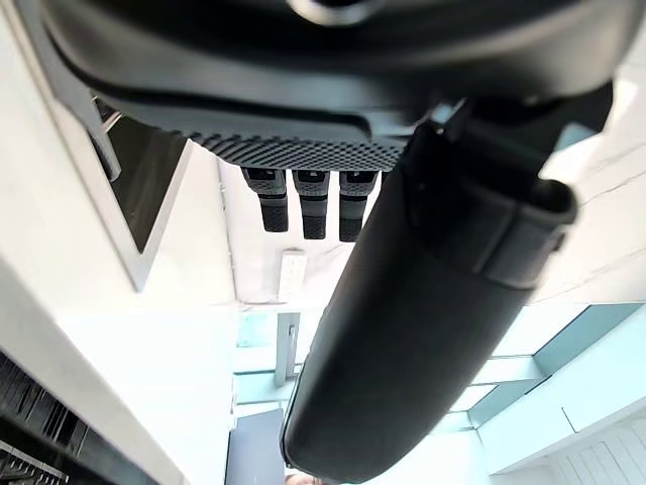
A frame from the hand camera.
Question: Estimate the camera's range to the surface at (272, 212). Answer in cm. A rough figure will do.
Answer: 16 centimeters

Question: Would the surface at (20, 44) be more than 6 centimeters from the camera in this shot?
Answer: yep

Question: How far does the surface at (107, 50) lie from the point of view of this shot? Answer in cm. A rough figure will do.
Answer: 4 centimeters

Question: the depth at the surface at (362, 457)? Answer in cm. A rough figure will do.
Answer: 7 centimeters

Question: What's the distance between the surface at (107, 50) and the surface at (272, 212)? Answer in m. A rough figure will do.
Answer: 0.12 meters

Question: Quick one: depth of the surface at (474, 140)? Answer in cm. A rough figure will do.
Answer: 5 centimeters

